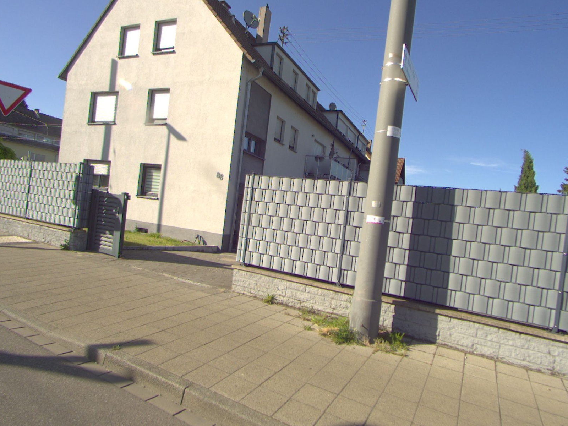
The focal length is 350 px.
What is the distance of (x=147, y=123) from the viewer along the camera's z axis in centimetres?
1473

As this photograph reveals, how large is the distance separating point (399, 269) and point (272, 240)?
199 centimetres

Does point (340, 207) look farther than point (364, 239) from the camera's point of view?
Yes

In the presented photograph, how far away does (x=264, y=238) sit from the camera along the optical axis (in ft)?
18.4

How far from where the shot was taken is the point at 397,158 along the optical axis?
13.6ft

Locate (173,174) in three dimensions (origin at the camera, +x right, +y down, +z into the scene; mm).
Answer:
(-4285, -1446, 13824)

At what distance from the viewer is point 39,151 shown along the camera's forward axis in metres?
48.8

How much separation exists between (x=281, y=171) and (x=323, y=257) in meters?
11.6

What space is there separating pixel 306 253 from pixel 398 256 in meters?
1.33

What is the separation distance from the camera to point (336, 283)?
4.99m

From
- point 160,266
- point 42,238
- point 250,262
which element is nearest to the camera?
point 250,262

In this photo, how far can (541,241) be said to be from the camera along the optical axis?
12.6ft

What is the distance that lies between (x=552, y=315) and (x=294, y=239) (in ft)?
10.8

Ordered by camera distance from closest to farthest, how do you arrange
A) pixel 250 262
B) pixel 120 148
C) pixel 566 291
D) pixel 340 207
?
pixel 566 291 → pixel 340 207 → pixel 250 262 → pixel 120 148

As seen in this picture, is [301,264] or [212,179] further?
[212,179]

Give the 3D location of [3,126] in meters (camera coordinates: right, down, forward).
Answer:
(-35.04, -10.36, 45.01)

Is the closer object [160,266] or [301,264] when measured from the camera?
[301,264]

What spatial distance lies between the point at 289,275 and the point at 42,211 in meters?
6.99

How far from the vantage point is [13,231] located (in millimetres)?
9373

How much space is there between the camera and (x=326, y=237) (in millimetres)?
5069

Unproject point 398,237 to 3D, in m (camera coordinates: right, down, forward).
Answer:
(1.52, 0.31, 4.59)

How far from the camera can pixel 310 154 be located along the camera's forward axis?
19215 millimetres

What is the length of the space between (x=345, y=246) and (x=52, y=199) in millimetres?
7499
